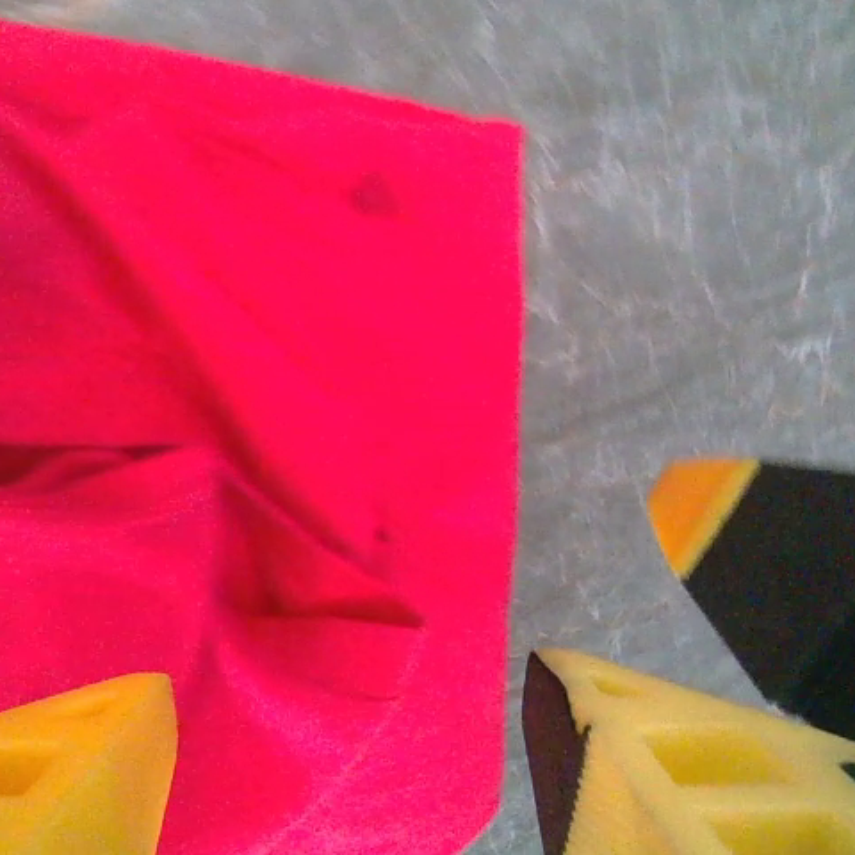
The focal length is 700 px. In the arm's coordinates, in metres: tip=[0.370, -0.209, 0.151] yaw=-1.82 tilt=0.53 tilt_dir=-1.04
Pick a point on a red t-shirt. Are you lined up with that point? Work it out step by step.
Red t-shirt: at (134, 339)
Going straight down, the gripper lands at: (205, 530)
Offset right in the image ≈ -0.014 m
Offset up in the image ≈ 0.052 m
Image right, in the arm's axes = (cos(yaw), sin(yaw)) = (cos(-1.82), sin(-1.82)) = (-0.247, -0.969)
Image up, in the arm's axes = (-sin(yaw), cos(yaw)) = (0.969, -0.247)
Move = offset right × image right + offset up × image up = -0.014 × (-0.247, -0.969) + 0.052 × (0.969, -0.247) = (0.054, 0.001) m
New position = tip + move = (0.370, -0.209) + (0.054, 0.001) = (0.424, -0.208) m
Length of the move = √(0.054² + 0.001²) = 0.054 m
Lined up (within 0.02 m)? 0.054 ≥ 0.02, so no
